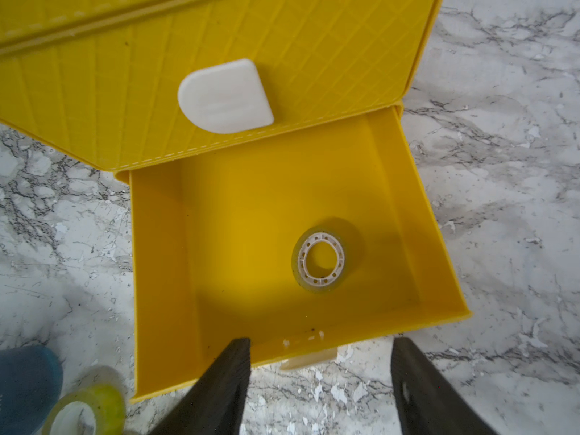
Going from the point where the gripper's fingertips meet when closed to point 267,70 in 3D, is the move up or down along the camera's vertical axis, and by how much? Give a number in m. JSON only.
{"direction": "up", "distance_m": 0.109}

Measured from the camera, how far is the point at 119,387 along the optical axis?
205 millimetres

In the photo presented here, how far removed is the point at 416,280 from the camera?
177 millimetres

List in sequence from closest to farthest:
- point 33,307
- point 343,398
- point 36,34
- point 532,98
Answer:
point 36,34
point 343,398
point 532,98
point 33,307

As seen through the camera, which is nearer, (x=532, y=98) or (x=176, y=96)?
(x=176, y=96)

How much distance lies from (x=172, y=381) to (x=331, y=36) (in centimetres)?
19.2

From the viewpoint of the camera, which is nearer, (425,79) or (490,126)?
(490,126)

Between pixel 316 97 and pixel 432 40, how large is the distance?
20.5 cm

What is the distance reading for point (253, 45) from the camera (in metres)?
0.10

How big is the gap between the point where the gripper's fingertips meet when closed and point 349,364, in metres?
0.10

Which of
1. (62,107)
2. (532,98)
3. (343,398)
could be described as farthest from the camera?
(532,98)

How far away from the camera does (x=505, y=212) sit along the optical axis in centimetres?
18.0

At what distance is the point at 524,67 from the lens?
0.21 m

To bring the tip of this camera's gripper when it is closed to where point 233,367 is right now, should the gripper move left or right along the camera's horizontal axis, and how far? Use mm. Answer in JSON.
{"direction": "left", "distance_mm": 28}

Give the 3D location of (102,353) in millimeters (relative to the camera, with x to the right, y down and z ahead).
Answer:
(-151, 103, 215)

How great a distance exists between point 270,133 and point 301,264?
95 mm

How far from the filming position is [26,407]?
7.65 inches

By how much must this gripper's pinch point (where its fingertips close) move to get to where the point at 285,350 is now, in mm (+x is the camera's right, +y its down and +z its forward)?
(-12, 24, 52)

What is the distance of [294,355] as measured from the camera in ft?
0.44

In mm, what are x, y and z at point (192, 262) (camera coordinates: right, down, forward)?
(-80, 35, 213)

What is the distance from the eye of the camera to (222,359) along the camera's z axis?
0.08 m

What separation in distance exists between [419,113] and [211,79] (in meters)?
0.20

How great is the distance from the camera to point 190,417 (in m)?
0.06

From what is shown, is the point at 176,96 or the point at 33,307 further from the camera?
the point at 33,307

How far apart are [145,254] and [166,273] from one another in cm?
2.2

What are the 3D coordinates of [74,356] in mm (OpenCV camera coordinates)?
(-175, 106, 219)

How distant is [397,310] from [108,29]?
0.20m
